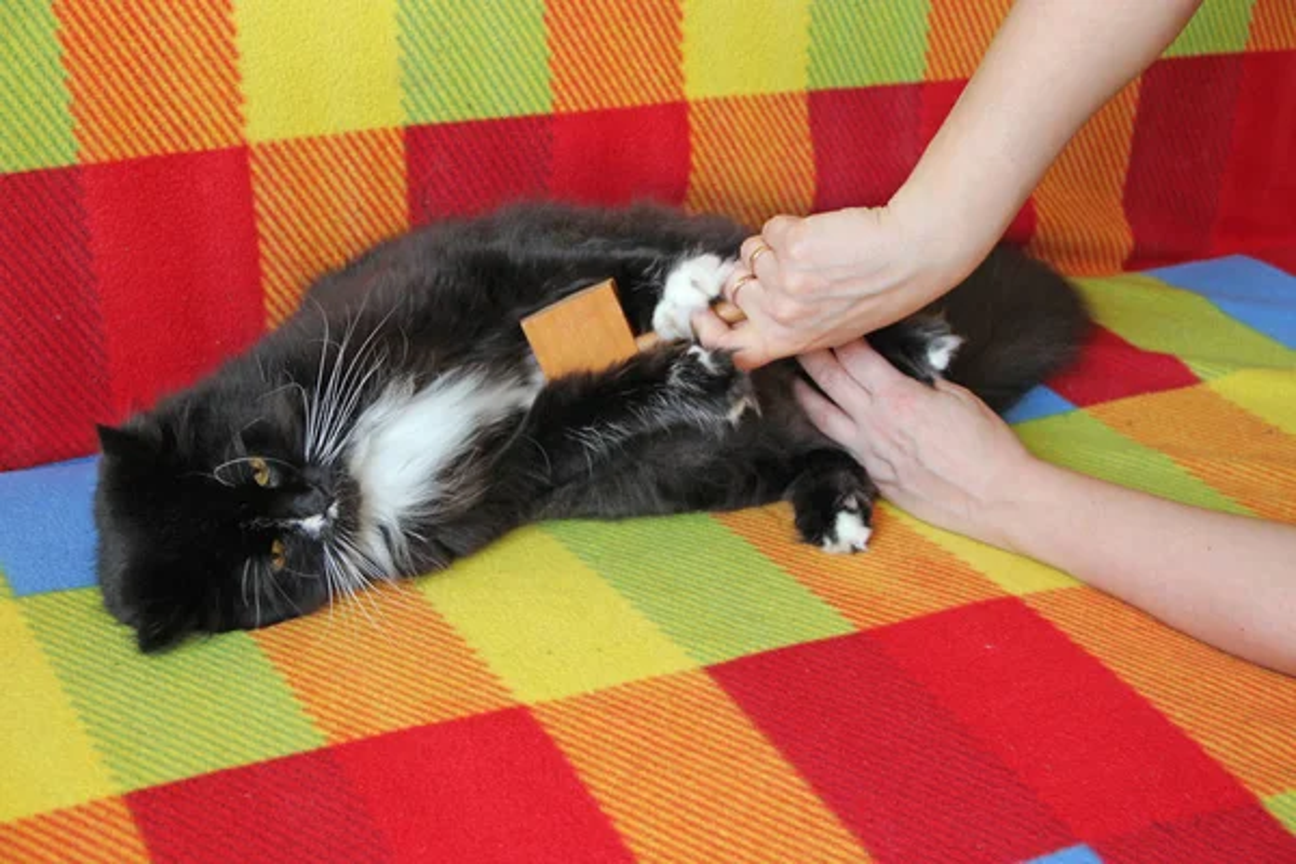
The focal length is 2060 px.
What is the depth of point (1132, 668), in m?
0.90
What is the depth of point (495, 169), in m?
1.15
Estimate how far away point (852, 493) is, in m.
1.01
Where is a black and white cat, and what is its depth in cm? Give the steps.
Position in the image: (484, 428)
Edge pixels: (96, 506), (1072, 299)
Apparent size = √((1072 − 96)² + (506 − 299)²) = 998 px
Real size ≈ 49.0 cm
Depth = focal length × real size / apparent size = 2060 × 49.0 / 998 = 101.1 cm
